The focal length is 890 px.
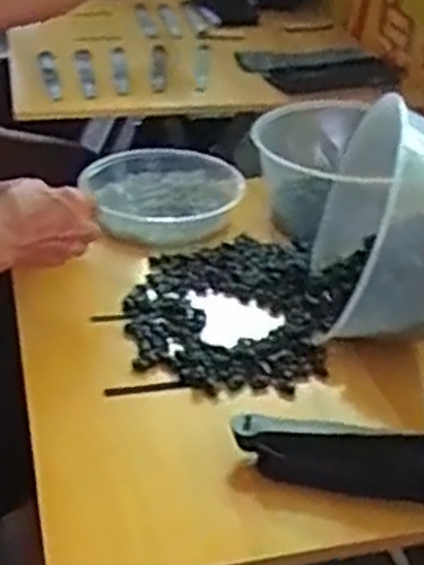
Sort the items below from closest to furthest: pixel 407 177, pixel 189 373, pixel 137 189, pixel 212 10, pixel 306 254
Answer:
1. pixel 407 177
2. pixel 189 373
3. pixel 306 254
4. pixel 137 189
5. pixel 212 10

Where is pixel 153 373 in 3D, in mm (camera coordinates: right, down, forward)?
(-52, 82, 794)

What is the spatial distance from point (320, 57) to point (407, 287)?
2.402 ft

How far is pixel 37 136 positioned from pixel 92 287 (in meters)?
0.705

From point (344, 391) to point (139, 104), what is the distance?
638mm

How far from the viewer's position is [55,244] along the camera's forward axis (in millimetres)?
831

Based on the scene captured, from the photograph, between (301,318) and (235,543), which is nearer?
(235,543)

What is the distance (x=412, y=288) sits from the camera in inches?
32.28

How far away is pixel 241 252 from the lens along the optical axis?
3.224 feet

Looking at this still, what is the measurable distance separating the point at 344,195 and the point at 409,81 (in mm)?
499

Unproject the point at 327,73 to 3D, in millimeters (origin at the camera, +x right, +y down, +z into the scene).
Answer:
(183, -333, 1416)

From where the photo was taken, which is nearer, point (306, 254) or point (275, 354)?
point (275, 354)

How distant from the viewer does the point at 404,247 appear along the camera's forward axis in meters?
0.814

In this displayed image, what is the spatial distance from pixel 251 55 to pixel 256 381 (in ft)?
2.730

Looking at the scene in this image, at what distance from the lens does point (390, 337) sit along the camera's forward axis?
0.811m

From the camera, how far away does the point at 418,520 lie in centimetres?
64.9

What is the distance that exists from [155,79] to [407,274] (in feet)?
2.334

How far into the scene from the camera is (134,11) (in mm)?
1594

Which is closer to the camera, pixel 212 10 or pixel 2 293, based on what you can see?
pixel 2 293

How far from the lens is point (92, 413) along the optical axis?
778 millimetres

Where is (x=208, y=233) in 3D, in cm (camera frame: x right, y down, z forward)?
(-0.4, -5.6, 102.4)

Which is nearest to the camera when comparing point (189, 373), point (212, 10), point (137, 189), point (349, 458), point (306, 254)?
point (349, 458)

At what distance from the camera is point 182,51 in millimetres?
1469
